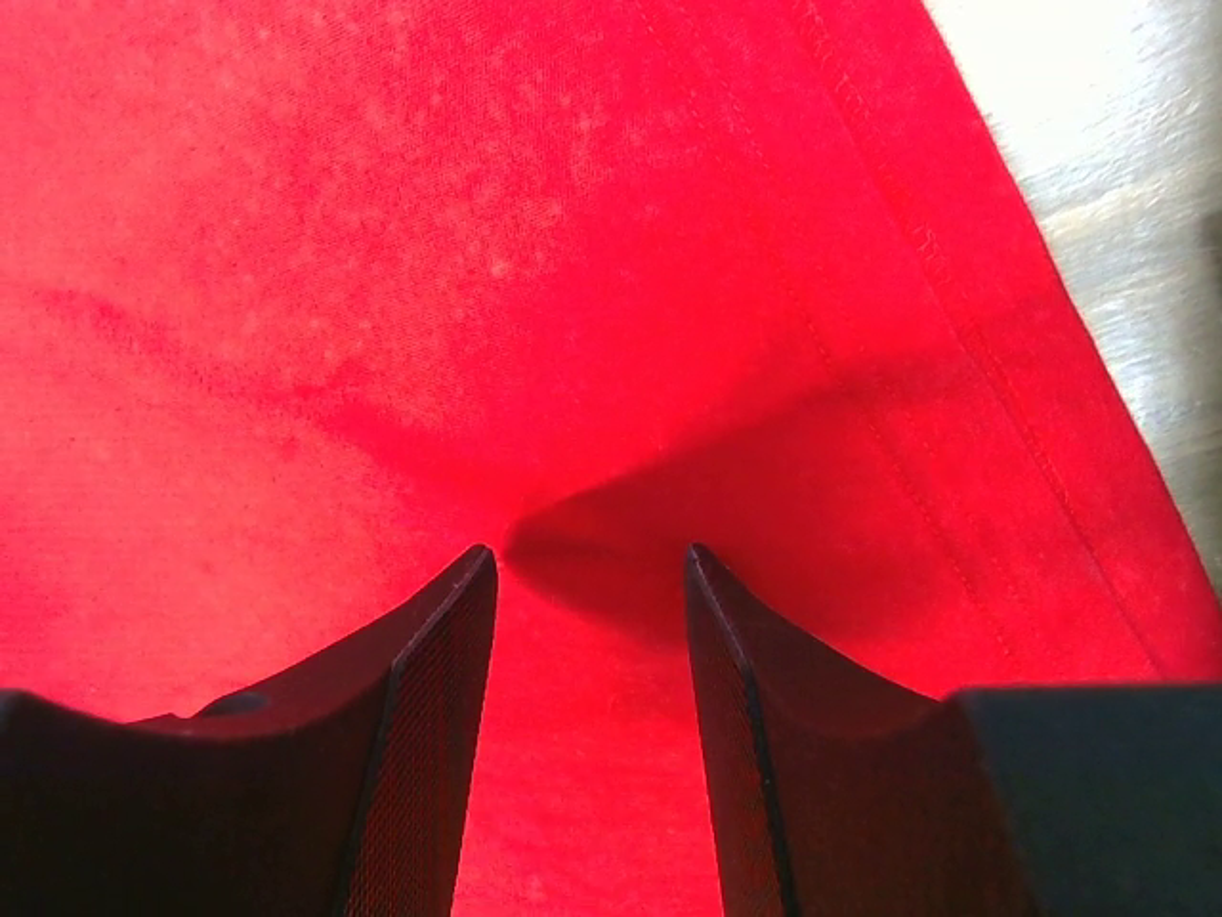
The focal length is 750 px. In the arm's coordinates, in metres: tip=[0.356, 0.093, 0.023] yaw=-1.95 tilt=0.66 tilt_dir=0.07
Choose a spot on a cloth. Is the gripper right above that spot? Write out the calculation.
Cloth: at (587, 287)
Spot straight below the gripper: (593, 552)
Offset right in the image ≈ 0.000 m
Offset up in the image ≈ 0.053 m
Image right, in the arm's axes = (cos(yaw), sin(yaw)) = (cos(-1.95), sin(-1.95)) = (-0.370, -0.929)
Image up, in the arm's axes = (-sin(yaw), cos(yaw)) = (0.929, -0.370)
Move = offset right × image right + offset up × image up = 0.000 × (-0.370, -0.929) + 0.053 × (0.929, -0.370) = (0.049, -0.020) m
Goal = tip + move = (0.356, 0.093) + (0.049, -0.020) = (0.405, 0.073) m
Distance to move = √(0.049² + (-0.020)²) = 0.053 m
Lined up (within 0.02 m)? 0.053 ≥ 0.02, so no
